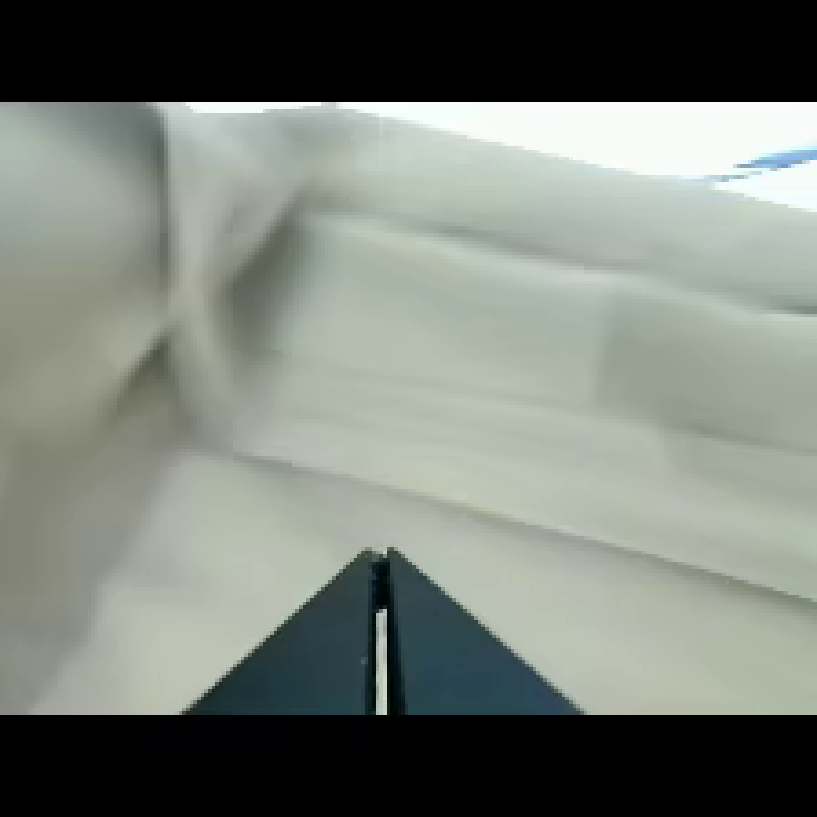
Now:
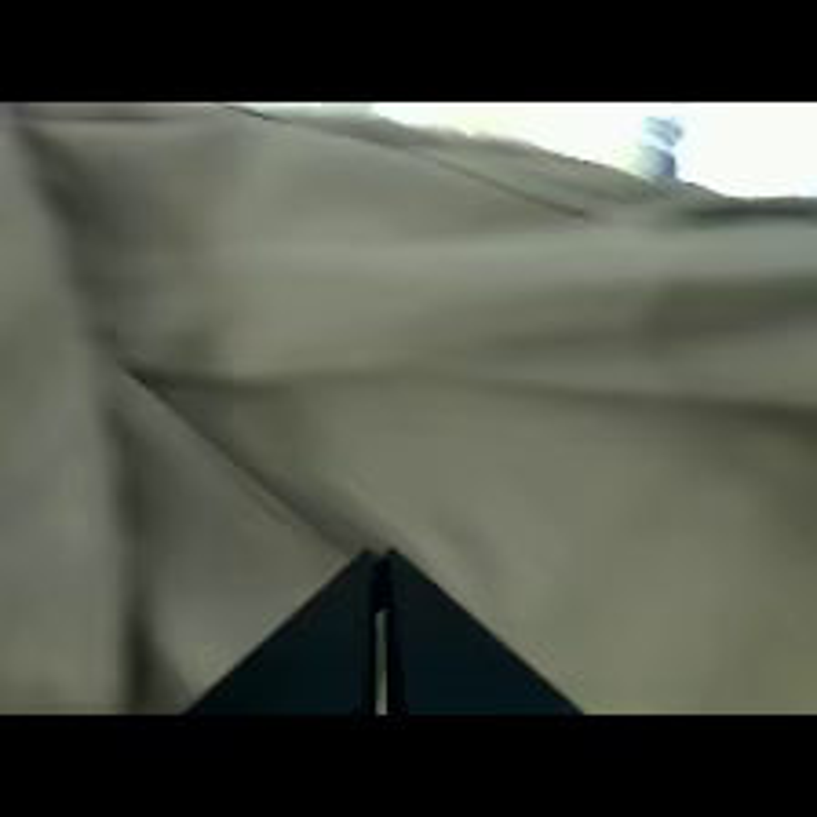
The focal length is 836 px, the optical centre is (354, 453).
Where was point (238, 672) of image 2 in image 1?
on the gripper
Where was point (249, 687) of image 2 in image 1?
on the gripper
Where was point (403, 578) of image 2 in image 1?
on the gripper
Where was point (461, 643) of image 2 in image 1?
on the gripper
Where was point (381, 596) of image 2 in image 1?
on the gripper
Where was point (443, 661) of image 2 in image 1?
on the gripper
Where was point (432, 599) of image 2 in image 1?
on the gripper
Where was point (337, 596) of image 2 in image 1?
on the gripper
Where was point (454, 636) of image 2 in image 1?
on the gripper
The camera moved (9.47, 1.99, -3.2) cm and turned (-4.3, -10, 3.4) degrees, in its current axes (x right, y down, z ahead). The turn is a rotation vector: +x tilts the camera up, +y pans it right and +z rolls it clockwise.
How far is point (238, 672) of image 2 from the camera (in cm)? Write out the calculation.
In image 1: it moves with the camera, so can't triangulate
Depth by eye ≈ 11.2 cm
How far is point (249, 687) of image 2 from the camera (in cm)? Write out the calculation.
In image 1: it moves with the camera, so can't triangulate
Depth by eye ≈ 10.8 cm
